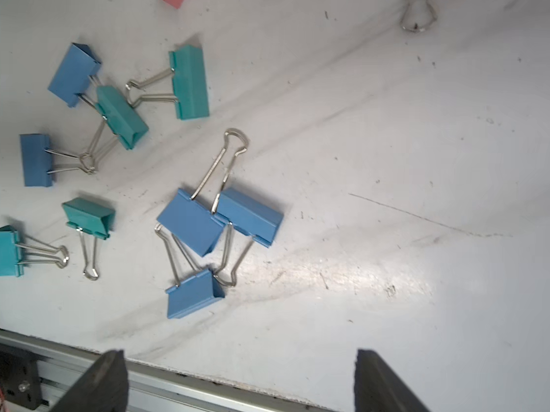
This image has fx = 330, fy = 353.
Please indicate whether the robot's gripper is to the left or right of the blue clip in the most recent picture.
right

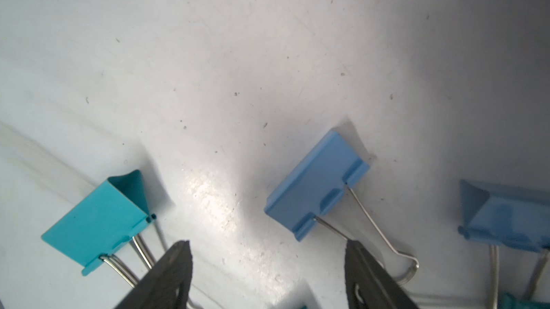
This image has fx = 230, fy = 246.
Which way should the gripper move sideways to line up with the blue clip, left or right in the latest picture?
left

